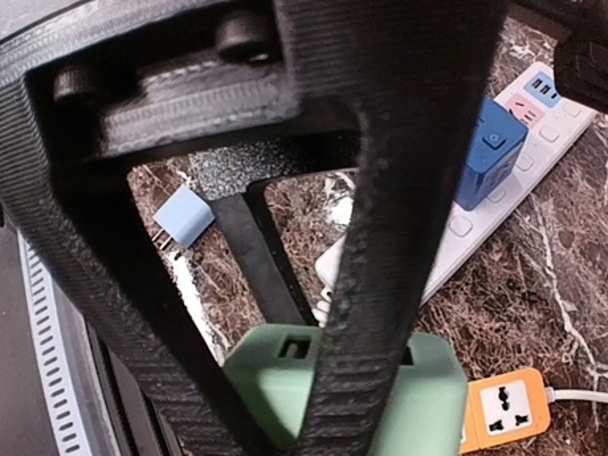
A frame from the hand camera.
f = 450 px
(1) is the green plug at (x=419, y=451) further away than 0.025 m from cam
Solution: Yes
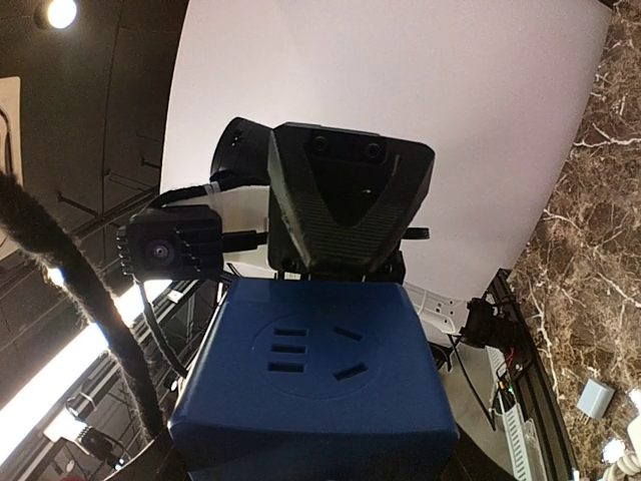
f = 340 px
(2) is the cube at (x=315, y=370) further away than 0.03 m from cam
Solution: Yes
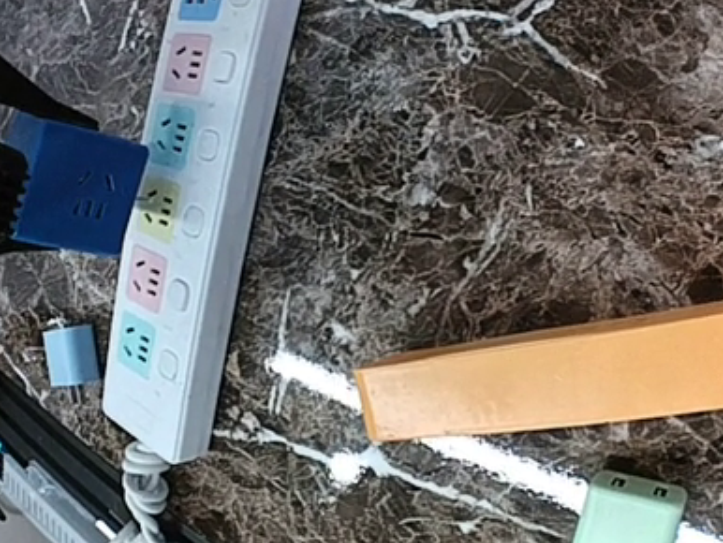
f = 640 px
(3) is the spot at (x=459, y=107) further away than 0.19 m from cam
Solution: Yes
